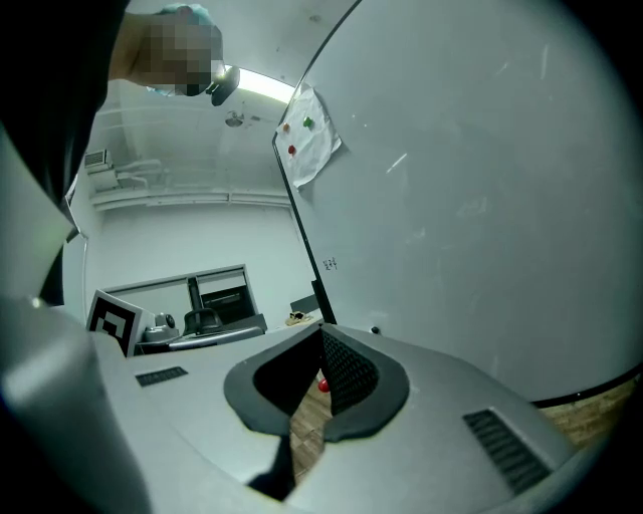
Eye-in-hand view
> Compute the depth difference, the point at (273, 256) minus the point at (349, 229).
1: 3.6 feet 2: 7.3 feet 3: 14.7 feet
2
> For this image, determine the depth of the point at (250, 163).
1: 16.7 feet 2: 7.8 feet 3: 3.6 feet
2
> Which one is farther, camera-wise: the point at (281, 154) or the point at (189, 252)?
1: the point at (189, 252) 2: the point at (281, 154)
1
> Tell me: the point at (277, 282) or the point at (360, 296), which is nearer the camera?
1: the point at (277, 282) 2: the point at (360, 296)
2
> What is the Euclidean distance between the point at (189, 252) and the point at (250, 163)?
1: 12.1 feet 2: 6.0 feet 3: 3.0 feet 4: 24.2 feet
2
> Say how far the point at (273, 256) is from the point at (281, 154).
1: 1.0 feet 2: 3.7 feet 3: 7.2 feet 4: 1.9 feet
3
